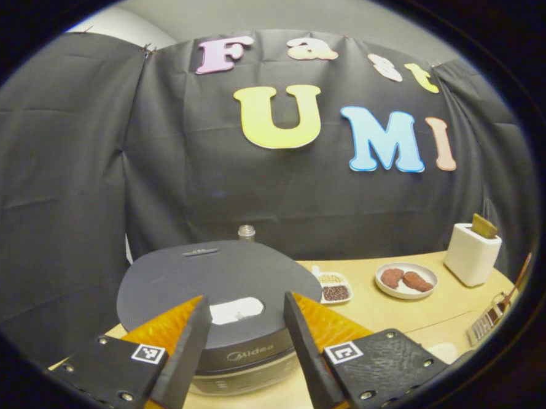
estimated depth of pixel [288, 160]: 71.7 centimetres
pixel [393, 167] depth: 69.8 centimetres
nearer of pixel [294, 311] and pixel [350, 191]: Pixel [294, 311]
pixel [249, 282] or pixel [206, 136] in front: Pixel [249, 282]
